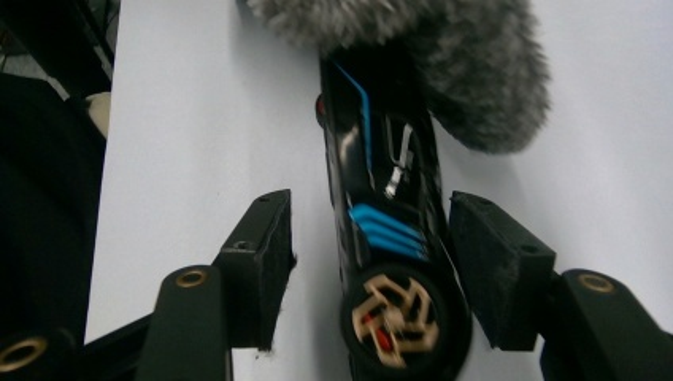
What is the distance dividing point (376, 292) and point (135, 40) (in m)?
0.190

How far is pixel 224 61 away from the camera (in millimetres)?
176

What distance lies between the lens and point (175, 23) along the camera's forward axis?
187mm

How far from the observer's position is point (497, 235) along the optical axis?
73 millimetres

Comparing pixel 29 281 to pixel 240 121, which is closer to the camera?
pixel 240 121

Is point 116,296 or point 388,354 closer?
point 388,354

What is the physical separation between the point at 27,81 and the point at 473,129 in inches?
13.37

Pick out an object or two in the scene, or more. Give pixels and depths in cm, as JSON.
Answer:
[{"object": "sock", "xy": [443, 54], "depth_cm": 8.0}, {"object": "black toy car", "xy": [389, 230], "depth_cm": 7.7}]

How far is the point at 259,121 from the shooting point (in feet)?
0.533

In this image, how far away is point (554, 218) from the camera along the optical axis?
14.0cm

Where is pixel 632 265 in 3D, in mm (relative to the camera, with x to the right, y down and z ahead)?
(115, 29, 133)

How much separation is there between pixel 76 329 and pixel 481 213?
23.4 centimetres

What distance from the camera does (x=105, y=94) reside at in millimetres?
290

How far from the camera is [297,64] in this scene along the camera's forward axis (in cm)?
17.3

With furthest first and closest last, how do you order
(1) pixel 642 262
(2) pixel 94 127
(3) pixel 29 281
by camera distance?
(2) pixel 94 127 → (3) pixel 29 281 → (1) pixel 642 262

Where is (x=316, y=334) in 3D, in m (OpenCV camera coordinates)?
(-0.007, 0.054, 0.128)

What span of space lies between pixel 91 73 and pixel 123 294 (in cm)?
39.2

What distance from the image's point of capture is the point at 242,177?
15.3 centimetres
